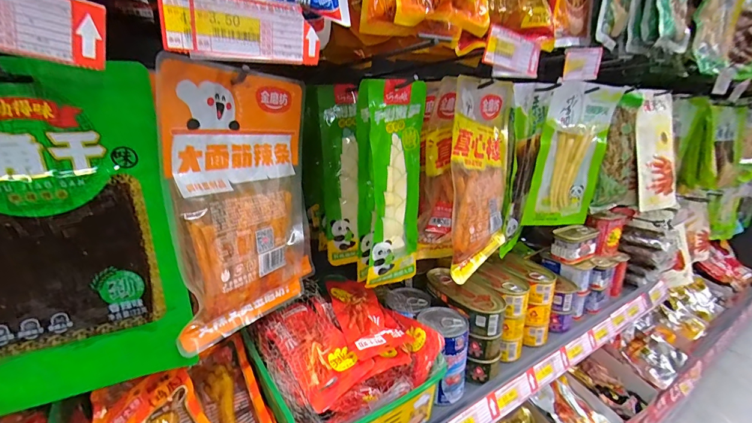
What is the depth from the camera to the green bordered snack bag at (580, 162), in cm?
62.7
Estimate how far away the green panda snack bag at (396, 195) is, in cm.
44.7
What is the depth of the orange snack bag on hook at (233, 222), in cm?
36.4
